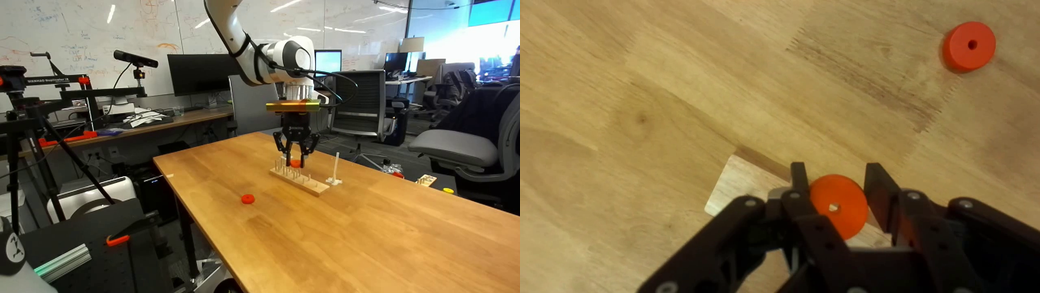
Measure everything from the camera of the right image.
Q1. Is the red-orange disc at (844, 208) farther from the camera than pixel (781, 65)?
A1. no

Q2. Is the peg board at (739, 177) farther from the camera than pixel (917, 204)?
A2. yes

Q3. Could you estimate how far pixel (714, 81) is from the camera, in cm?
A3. about 24.7 centimeters

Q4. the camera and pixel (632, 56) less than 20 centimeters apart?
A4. no

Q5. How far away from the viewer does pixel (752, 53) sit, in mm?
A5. about 244 millimeters

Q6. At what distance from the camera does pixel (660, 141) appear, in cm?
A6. about 25.2 centimeters

